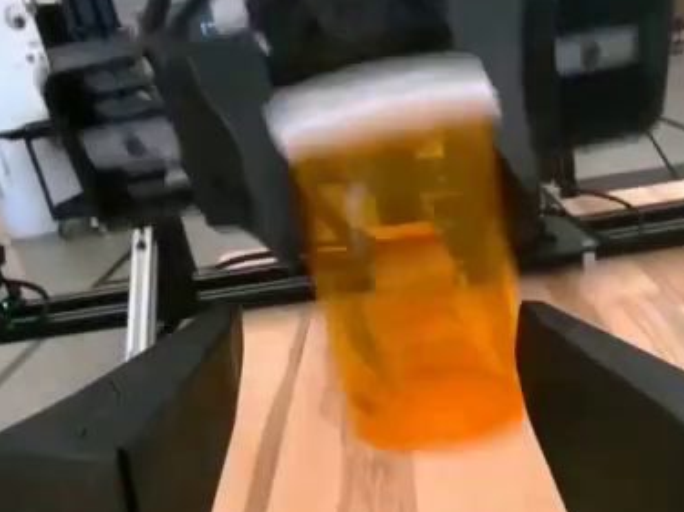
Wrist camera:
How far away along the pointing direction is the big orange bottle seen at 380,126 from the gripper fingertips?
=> 2.3 centimetres.
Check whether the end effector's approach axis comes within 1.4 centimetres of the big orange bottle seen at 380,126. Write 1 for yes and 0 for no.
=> 0
